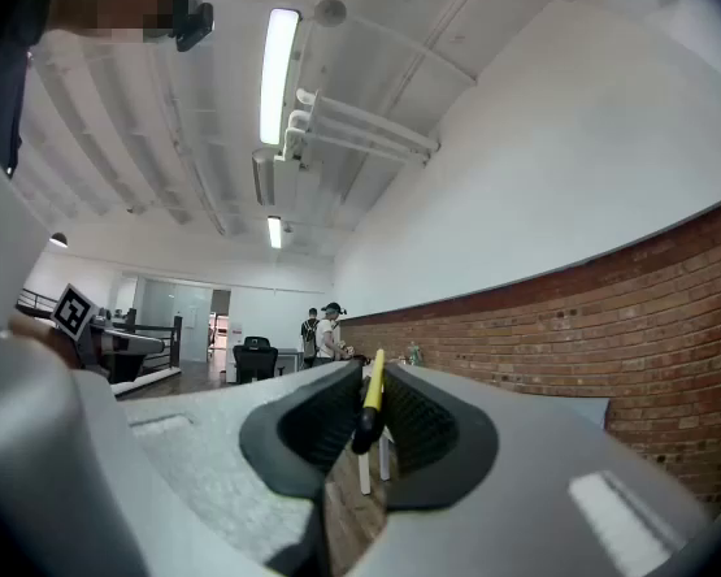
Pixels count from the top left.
The actual distance between the surface at [402, 190] and the surface at [361, 256] is close to 1.35 meters.
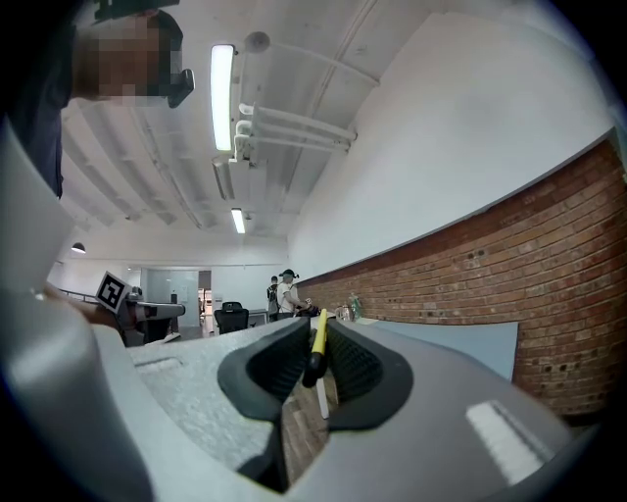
The actual distance between the surface at [233, 287] and the surface at [269, 144] is close to 3.93 meters.
